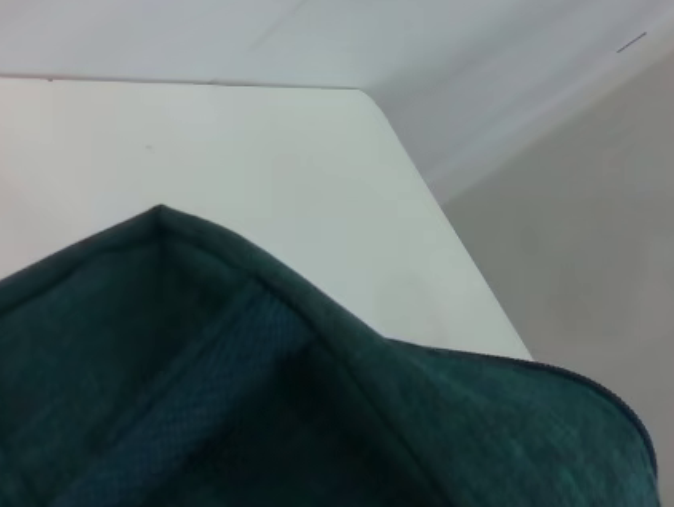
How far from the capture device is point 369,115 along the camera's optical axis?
0.825 metres

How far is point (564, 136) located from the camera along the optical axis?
1548 millimetres

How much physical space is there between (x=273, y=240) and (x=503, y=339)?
27.1 cm

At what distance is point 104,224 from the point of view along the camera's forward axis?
49.4 cm

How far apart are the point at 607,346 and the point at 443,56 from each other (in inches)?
34.66

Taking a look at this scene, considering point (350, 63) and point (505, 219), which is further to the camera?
point (505, 219)

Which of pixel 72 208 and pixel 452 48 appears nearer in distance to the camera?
pixel 72 208

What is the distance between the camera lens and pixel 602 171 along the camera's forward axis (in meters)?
1.543

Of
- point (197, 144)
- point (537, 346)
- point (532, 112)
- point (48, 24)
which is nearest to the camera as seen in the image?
point (48, 24)

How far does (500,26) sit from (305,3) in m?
0.311

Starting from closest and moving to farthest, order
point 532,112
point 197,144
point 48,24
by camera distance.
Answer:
point 48,24 < point 197,144 < point 532,112

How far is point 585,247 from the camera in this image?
1577 mm

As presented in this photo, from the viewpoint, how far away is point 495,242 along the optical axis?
5.344 feet

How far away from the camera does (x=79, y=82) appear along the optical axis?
0.537 m

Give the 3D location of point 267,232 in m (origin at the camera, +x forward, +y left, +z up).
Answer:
(0.608, 0.044, 0.013)

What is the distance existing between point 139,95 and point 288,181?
12.7 centimetres

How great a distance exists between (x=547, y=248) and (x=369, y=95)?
0.817 meters

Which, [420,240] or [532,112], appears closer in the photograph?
[420,240]

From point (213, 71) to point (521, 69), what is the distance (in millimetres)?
521

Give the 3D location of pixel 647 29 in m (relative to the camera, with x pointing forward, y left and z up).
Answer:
(1.219, -0.387, 0.279)

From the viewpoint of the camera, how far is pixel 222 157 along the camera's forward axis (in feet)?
2.011

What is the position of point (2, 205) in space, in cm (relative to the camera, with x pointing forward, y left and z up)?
(44.7, 15.3, 2.2)

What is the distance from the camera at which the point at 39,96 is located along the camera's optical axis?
0.506 m
